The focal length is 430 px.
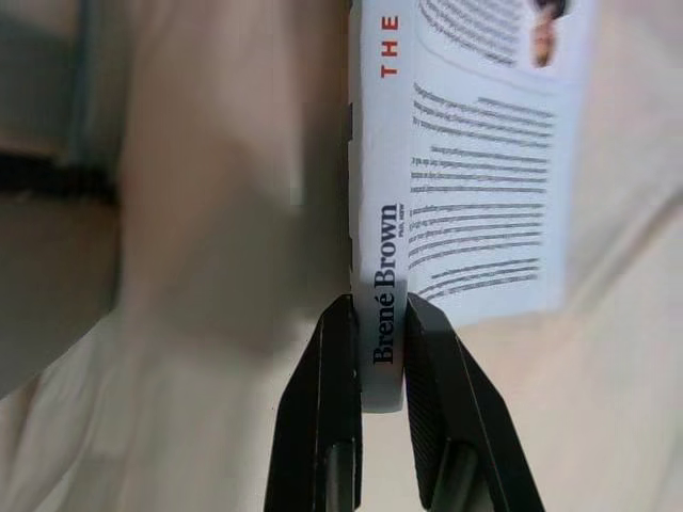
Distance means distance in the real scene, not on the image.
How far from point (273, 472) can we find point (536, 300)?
0.489 feet

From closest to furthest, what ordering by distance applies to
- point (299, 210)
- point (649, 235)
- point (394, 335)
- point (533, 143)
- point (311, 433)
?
point (311, 433) → point (394, 335) → point (299, 210) → point (533, 143) → point (649, 235)

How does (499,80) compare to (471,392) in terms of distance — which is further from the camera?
(499,80)

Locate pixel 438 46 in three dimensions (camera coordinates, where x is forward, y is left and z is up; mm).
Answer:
(124, -28, 59)

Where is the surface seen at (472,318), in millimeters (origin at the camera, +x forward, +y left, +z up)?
(151, -45, -23)

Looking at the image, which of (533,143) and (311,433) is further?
(533,143)

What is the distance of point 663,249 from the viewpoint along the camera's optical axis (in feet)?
0.831

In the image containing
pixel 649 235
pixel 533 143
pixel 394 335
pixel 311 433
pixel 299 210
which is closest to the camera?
pixel 311 433

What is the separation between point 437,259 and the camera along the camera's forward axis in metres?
0.139

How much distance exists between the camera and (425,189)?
0.430 ft

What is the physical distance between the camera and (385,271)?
0.092 metres

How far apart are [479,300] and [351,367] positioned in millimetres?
89

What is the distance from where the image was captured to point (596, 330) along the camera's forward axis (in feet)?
0.736

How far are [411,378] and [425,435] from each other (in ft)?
0.044

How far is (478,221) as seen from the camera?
0.485 ft

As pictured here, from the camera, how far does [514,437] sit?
0.067 metres

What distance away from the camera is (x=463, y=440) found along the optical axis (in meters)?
0.066

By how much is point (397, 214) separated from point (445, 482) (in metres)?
0.050

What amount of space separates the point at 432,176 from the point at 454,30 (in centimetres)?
4.3

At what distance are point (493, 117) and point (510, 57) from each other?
21mm

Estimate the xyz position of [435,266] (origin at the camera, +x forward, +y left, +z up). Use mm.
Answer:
(139, -30, -5)

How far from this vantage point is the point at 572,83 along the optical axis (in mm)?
170

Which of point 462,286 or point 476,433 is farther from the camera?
point 462,286
